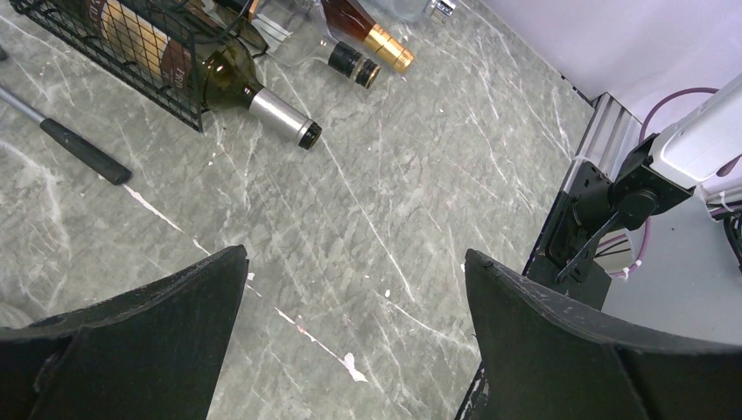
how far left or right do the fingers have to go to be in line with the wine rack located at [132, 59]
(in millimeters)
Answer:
214 millimeters to the left
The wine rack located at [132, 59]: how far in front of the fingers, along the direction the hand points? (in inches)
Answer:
approximately 9.6 inches
